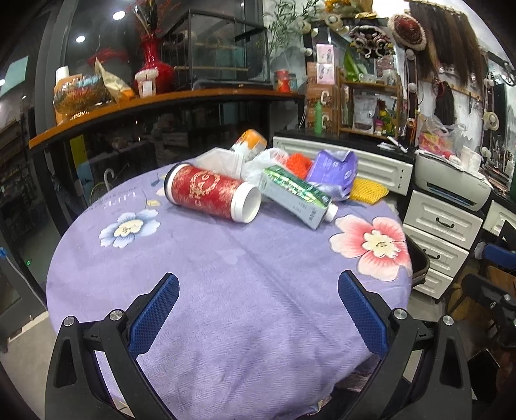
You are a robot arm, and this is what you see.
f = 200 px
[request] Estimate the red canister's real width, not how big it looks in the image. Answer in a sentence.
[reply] The physical width of the red canister comes out to 70 mm.
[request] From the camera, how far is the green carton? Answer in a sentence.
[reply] The green carton appears at a camera distance of 295 mm.
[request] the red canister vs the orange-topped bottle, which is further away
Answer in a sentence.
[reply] Of the red canister and the orange-topped bottle, the camera is farther from the orange-topped bottle.
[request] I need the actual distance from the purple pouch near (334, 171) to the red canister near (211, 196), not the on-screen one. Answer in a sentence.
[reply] A straight line from the purple pouch to the red canister would be 267 mm long.
